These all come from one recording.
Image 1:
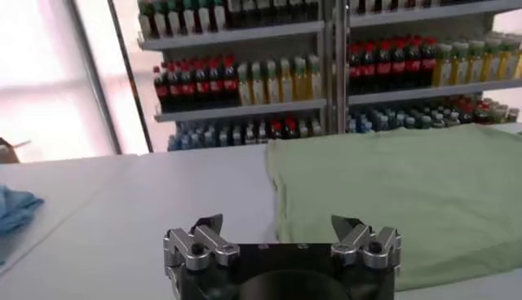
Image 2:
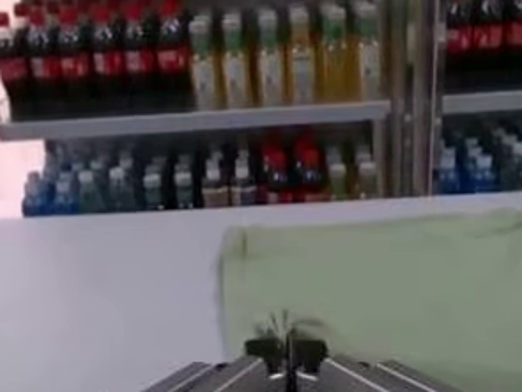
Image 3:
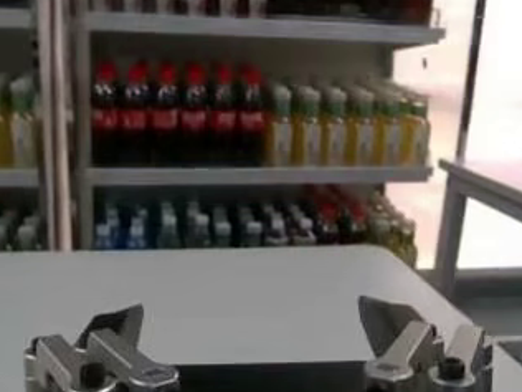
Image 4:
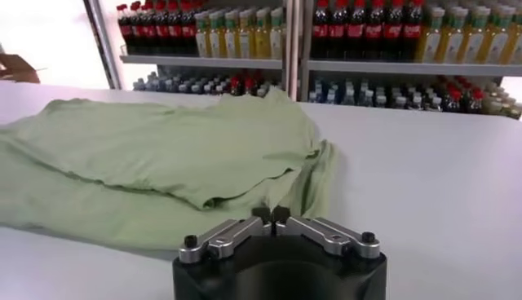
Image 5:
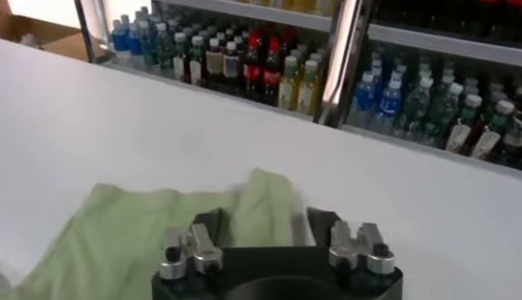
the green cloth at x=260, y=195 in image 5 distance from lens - 25.4 centimeters.
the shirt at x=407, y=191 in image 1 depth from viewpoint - 41.9 centimeters.
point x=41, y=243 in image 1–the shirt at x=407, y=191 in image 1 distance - 55.0 centimeters.
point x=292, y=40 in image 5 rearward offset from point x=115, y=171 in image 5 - 87.3 centimeters.
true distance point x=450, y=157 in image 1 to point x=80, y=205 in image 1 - 66.3 centimeters.
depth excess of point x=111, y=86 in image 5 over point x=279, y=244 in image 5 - 15.8 centimeters.
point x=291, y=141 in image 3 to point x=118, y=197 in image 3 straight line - 51.2 centimeters.
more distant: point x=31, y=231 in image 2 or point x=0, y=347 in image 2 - Point x=31, y=231 in image 2.
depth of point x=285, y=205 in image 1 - 41.0 centimeters.
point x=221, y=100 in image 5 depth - 36.7 centimeters.
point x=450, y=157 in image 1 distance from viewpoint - 49.5 centimeters.
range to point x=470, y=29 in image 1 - 110.8 centimeters.
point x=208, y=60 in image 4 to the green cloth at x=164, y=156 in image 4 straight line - 100.3 centimeters.
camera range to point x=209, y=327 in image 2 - 43.1 centimeters.
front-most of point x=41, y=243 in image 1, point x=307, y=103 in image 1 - Point x=41, y=243 in image 1.
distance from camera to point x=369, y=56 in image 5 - 110.9 centimeters.
